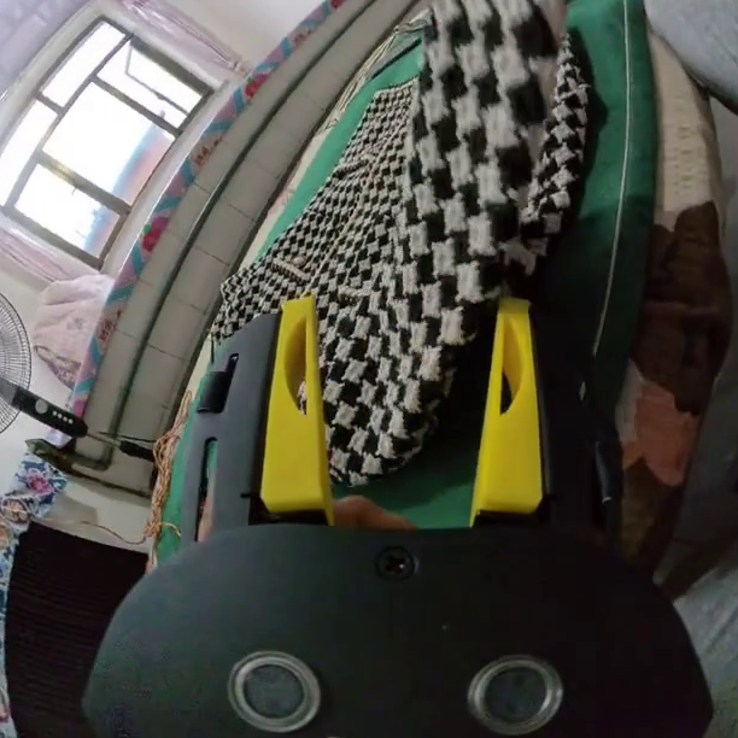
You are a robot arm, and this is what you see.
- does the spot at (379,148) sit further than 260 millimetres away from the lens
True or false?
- true
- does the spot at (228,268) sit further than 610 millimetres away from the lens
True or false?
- true
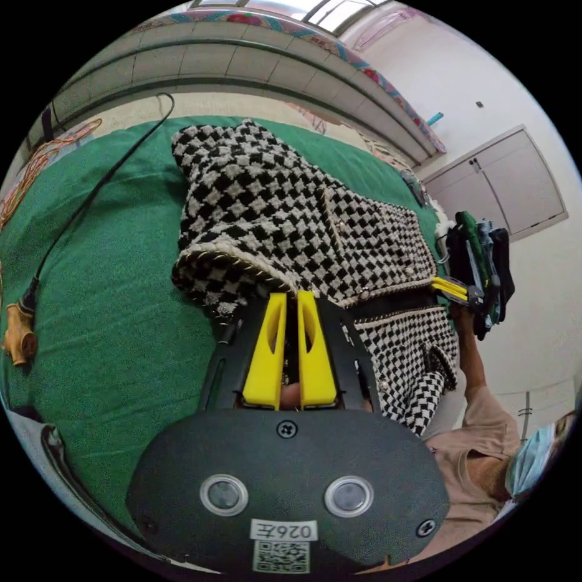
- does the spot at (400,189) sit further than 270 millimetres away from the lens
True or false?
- true
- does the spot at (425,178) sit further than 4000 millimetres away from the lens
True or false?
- false
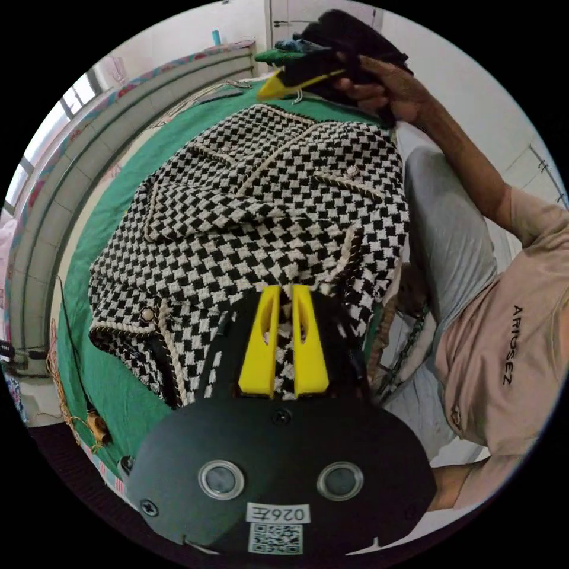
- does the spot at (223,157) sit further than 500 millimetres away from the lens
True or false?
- false
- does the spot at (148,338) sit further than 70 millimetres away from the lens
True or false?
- true
